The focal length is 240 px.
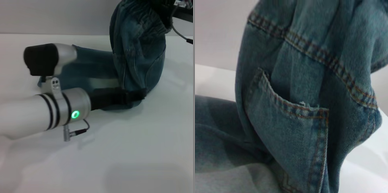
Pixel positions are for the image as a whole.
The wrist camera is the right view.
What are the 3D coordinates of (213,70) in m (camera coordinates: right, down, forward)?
(-0.122, -0.041, 0.395)

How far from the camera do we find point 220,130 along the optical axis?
0.30 metres

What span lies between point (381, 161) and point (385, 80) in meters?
0.26

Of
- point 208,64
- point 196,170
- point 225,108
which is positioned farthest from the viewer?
point 208,64

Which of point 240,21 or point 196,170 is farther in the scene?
point 240,21

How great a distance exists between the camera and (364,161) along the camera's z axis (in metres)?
0.41

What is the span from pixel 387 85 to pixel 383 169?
11.50 inches

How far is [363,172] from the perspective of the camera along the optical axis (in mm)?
386

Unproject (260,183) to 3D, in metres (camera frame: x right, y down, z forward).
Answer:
(-0.033, 0.093, 0.264)

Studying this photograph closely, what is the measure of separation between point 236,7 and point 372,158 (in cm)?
33.2

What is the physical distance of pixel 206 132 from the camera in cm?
28.7

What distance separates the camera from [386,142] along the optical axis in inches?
20.16

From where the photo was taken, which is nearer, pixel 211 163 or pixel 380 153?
pixel 211 163

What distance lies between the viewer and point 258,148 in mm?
298

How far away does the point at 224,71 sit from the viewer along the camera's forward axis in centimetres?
40.9

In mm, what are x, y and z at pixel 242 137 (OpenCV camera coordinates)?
(-61, 50, 308)

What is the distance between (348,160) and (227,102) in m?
0.21

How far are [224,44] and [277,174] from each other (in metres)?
0.21

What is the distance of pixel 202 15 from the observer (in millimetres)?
328

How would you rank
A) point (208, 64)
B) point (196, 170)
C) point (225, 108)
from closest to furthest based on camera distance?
point (196, 170) → point (225, 108) → point (208, 64)

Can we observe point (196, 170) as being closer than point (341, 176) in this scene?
Yes

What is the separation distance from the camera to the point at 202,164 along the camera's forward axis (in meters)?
0.26

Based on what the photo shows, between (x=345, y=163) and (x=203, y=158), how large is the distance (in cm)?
21.5
